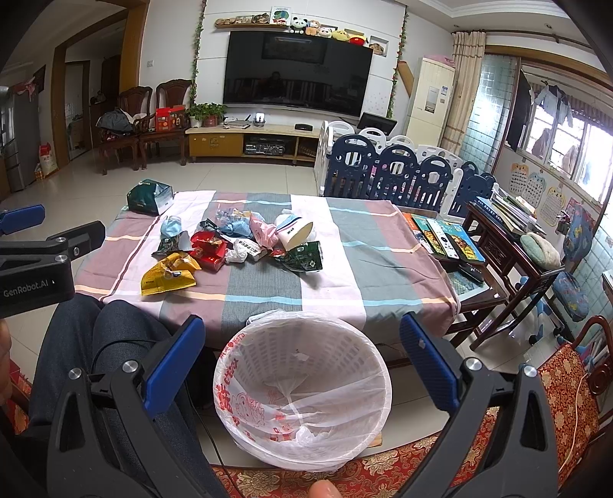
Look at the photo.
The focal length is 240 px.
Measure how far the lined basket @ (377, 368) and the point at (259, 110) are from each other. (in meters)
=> 2.87
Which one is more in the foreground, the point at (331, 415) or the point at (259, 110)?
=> point at (331, 415)
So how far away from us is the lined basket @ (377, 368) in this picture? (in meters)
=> 0.36
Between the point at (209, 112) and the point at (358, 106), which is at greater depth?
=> point at (358, 106)
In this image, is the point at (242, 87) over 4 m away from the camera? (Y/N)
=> N
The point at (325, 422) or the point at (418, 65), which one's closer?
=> point at (325, 422)
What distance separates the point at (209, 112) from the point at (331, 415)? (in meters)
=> 2.73
